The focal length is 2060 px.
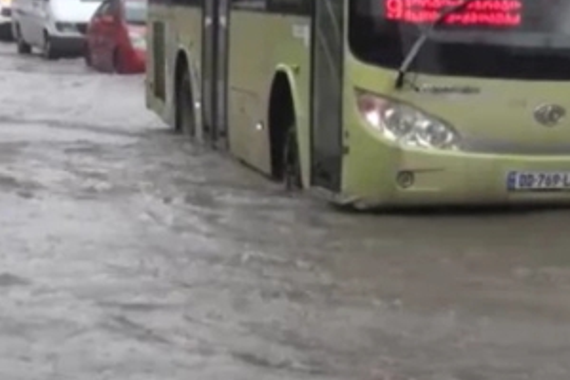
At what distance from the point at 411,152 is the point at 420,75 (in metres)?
0.51

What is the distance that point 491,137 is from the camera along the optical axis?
13124 millimetres

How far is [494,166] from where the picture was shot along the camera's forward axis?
43.2 ft

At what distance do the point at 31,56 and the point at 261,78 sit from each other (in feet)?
87.8

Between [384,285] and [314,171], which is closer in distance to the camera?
[384,285]

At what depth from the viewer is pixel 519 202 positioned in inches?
528

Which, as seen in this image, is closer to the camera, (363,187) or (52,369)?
(52,369)

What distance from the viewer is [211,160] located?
58.9 feet

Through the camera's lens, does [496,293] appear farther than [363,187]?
No

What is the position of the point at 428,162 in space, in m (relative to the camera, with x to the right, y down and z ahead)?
(0.91, -0.17, 13.10)

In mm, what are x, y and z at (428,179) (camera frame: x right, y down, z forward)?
(913, -66, 13131)

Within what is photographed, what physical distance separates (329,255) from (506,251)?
42.6 inches

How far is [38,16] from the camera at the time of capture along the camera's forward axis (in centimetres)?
4061

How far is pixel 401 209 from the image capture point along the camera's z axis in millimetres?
13780

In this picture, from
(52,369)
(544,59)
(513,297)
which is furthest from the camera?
(544,59)

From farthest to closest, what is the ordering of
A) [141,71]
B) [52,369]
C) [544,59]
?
[141,71] → [544,59] → [52,369]

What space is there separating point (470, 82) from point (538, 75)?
453 millimetres

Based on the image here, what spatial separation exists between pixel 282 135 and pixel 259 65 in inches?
28.8

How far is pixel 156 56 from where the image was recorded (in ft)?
71.4

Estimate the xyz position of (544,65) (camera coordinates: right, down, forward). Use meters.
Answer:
(1.65, -0.79, 13.06)

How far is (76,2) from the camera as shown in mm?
39744

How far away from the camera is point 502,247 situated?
1251 cm

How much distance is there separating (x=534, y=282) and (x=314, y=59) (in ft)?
10.2
